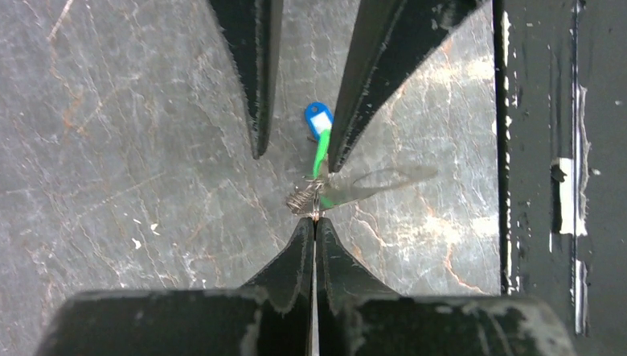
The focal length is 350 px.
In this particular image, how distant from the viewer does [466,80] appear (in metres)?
0.309

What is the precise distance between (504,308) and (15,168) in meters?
0.441

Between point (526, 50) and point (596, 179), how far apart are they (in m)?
0.133

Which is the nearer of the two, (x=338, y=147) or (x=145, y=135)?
(x=338, y=147)

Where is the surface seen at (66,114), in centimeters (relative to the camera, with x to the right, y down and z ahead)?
(-23.7, -6.1, 33.6)

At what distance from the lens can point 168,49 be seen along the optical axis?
32.3cm

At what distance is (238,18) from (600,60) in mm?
348

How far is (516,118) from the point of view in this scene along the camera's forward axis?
1.013 feet

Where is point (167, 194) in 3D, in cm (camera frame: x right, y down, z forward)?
(-14.1, 1.6, 33.7)

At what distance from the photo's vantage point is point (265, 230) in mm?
334

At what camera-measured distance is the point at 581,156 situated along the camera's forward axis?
306 millimetres

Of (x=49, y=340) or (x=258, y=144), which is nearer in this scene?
(x=49, y=340)

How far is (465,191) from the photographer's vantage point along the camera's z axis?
319mm

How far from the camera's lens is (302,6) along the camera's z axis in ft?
1.024

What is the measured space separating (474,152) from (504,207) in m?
0.060

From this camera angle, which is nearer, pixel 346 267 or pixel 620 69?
pixel 346 267

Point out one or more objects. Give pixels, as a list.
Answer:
- keyring (300, 198)

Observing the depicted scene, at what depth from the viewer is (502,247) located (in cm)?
32.3
